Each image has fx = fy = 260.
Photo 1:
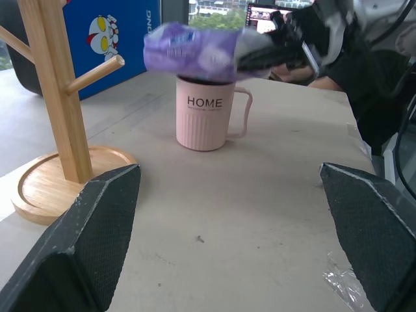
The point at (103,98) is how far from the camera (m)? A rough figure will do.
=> 0.45 metres
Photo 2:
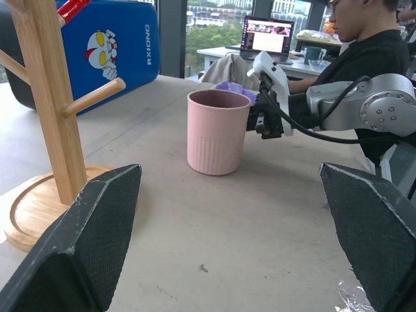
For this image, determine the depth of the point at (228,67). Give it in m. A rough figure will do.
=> 1.10 metres
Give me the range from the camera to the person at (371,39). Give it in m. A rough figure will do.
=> 0.83 metres
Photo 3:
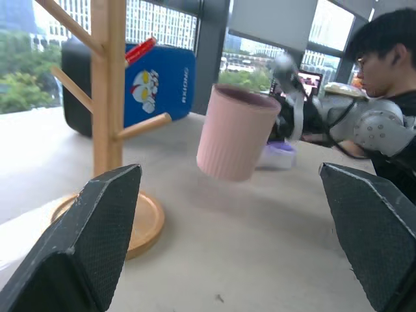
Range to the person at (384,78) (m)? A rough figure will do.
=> 0.79 metres
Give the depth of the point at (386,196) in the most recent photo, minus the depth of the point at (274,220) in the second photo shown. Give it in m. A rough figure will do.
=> -0.20 metres
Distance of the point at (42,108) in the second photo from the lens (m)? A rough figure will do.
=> 0.19 metres
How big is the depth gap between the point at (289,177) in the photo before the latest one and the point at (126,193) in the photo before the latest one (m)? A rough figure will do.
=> 0.25 metres
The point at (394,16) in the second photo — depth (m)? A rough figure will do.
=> 0.82 metres
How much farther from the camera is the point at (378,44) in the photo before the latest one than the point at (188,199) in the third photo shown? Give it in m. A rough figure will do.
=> 0.47 metres
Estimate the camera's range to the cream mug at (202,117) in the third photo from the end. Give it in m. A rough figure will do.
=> 0.31 metres
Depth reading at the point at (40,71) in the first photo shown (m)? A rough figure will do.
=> 0.19 metres
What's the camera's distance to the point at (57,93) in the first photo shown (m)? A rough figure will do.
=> 0.20 metres
